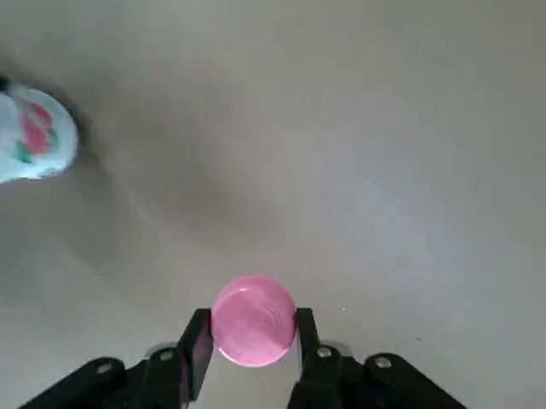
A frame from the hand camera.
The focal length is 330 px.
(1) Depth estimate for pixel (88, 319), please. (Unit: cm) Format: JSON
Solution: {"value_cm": 28.8}
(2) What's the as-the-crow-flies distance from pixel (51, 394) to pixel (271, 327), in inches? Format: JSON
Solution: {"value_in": 3.2}
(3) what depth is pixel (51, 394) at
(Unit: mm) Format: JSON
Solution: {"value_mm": 90}
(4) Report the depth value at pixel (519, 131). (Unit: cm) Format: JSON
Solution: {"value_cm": 26.3}
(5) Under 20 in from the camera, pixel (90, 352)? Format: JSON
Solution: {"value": true}
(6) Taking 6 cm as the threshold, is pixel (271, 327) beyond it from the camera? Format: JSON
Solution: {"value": true}
